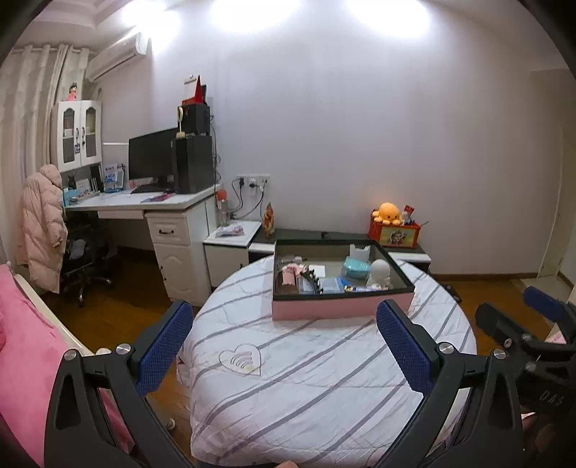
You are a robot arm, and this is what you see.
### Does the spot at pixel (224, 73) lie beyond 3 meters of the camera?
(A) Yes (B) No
B

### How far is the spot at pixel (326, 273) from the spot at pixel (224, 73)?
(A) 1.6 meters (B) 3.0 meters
A

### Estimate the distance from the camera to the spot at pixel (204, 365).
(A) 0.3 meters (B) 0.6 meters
A

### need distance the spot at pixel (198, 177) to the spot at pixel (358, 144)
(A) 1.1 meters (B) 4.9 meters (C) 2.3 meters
A

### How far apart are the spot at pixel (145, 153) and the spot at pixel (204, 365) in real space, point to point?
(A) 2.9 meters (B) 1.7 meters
B

